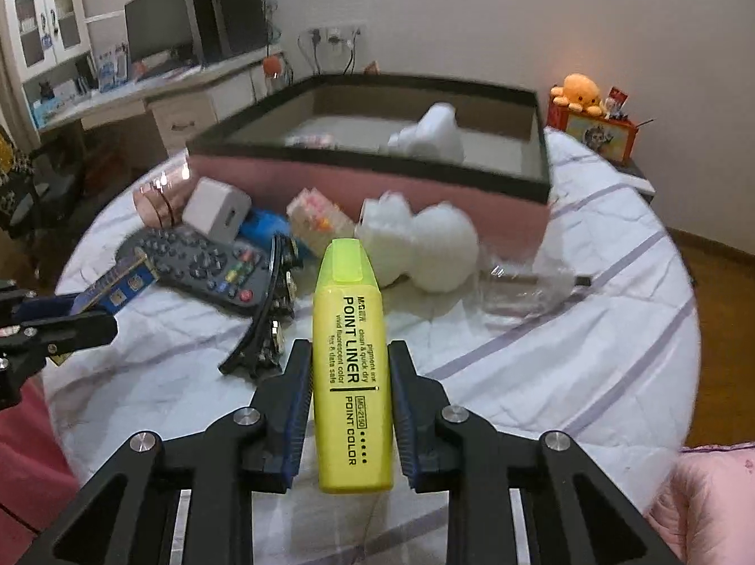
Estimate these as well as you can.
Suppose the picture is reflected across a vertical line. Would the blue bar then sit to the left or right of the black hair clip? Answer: right
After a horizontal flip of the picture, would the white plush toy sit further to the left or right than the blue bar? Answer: left
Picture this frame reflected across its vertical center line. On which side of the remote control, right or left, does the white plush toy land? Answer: left
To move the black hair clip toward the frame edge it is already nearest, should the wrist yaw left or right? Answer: right
